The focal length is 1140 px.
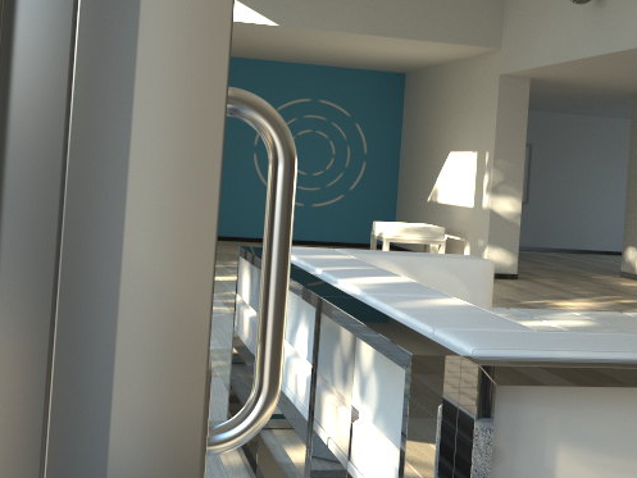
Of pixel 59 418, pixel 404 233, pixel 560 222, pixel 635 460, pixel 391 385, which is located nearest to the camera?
pixel 59 418

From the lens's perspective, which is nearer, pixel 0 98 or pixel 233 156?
pixel 0 98

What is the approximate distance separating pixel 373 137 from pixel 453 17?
3611 mm

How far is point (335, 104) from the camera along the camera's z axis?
45.6 feet

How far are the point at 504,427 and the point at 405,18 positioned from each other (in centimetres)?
892

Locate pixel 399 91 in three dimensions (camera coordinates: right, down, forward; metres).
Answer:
(1.00, -1.83, 14.03)

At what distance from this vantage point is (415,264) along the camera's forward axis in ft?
12.8

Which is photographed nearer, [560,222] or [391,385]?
[391,385]

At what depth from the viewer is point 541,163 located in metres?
15.6

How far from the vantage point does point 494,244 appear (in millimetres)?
10784

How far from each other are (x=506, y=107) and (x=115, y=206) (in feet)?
33.7

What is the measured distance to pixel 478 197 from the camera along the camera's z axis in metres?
11.1

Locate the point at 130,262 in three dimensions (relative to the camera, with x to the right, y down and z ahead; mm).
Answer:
(-109, 13, 681)

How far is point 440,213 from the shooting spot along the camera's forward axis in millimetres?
12317

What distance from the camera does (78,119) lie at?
670mm

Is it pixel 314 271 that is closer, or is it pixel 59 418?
pixel 59 418

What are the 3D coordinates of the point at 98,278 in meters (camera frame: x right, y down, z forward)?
(-0.13, 0.02, 0.68)

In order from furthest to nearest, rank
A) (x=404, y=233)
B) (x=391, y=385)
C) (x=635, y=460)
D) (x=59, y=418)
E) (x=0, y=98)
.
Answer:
(x=404, y=233) > (x=391, y=385) > (x=635, y=460) > (x=59, y=418) > (x=0, y=98)

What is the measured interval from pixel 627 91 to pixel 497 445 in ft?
33.3

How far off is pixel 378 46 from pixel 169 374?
1082 centimetres

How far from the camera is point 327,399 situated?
2.58 m

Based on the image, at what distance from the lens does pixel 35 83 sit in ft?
2.18

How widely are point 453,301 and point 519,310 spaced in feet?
10.1
